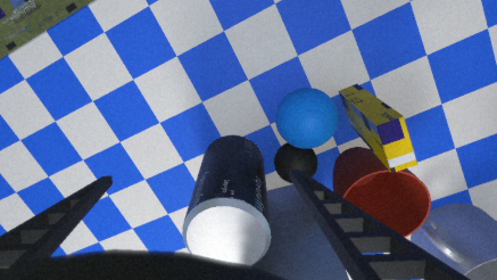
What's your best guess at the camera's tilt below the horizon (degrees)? About 66 degrees.
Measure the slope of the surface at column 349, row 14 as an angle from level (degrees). About 0 degrees.
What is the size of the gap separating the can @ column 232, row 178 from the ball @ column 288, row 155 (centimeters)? About 1.0 cm.
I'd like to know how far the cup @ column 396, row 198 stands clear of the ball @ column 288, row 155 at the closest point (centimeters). About 1.7 cm.
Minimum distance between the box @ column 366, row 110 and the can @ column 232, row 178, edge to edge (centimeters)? About 9.4 cm.
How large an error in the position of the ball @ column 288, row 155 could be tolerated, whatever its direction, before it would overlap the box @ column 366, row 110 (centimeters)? About 4.3 cm.
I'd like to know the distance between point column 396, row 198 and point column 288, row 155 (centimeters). About 11.3 cm.
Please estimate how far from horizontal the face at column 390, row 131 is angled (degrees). About 0 degrees.
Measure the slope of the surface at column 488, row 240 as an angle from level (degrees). About 89 degrees.
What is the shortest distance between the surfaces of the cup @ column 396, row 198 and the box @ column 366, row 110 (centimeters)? About 1.1 cm.
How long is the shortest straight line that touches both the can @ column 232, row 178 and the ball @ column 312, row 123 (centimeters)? About 3.1 cm.
